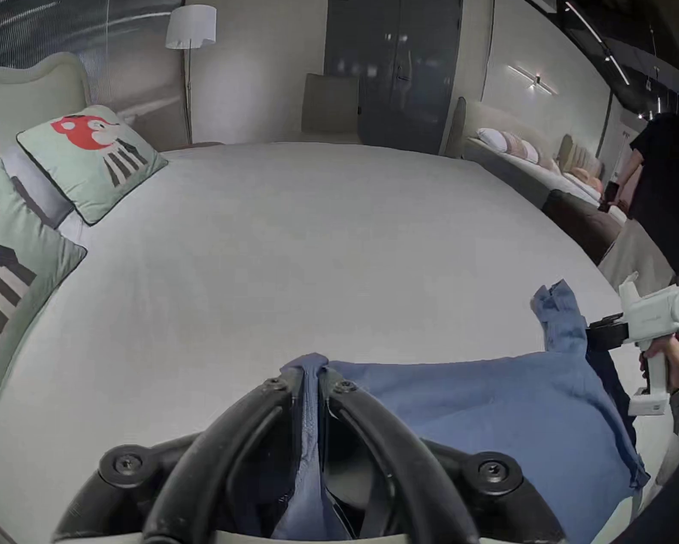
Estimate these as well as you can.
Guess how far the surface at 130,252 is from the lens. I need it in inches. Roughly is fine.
13

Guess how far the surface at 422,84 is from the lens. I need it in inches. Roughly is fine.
80

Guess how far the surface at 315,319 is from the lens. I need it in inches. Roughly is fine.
11

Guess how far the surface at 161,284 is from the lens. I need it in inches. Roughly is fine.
11

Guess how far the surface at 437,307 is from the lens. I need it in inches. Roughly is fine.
13

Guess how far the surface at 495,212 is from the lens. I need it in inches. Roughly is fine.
25

